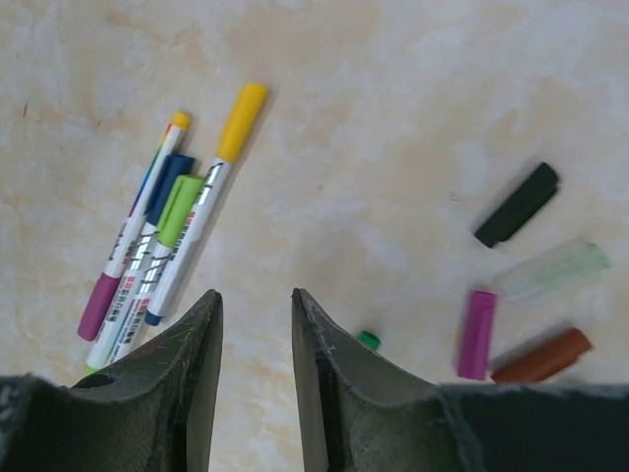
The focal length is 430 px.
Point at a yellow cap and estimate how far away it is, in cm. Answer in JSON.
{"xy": [241, 110], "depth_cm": 21.6}
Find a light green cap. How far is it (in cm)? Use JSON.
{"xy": [179, 202], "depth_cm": 22.5}
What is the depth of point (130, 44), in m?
0.24
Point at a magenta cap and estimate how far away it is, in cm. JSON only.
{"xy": [477, 333], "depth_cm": 18.9}
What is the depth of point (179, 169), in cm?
22.7
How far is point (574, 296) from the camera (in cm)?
18.7
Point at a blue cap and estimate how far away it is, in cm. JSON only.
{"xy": [168, 175], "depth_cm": 22.8}
